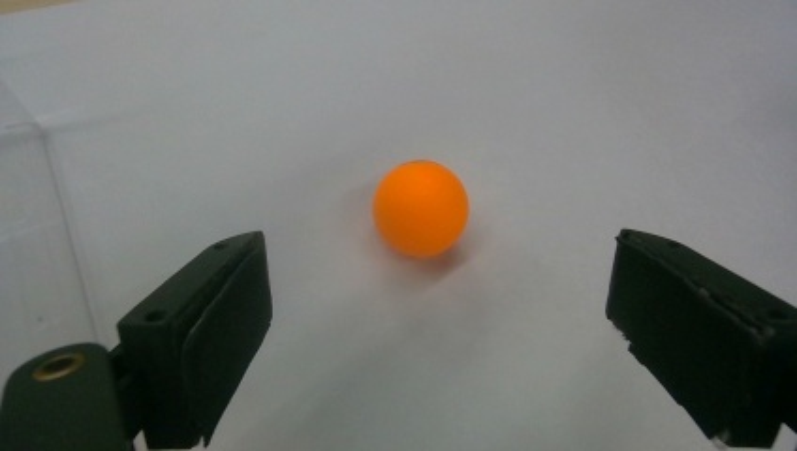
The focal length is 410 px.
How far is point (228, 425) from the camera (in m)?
0.14
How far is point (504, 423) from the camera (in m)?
0.15
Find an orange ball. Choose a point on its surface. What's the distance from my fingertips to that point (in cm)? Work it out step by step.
Where the fingertips would meet: at (433, 252), depth ≈ 11.4 cm
Orange ball: at (421, 196), depth ≈ 15.5 cm
Ahead = object depth - fingertip depth = 15.5 - 11.4 = 4.1 cm
Right of the fingertips ≈ -0.1 cm
Down from the fingertips ≈ -1.9 cm
Straight-line distance = √(ahead² + right² + down²) = √(4.1² + (-0.1)² + (-1.9)²) = 4.5 cm
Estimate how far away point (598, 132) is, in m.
0.24
